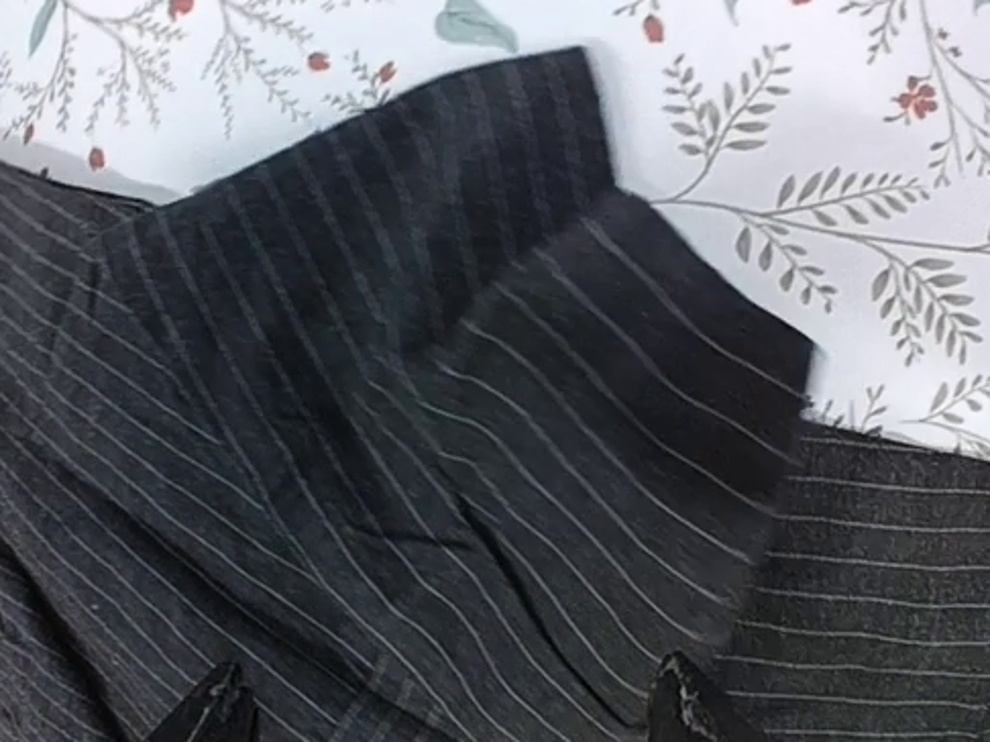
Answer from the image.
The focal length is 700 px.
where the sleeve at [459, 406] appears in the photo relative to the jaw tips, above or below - above
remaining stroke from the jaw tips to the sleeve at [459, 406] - 10.8 centimeters
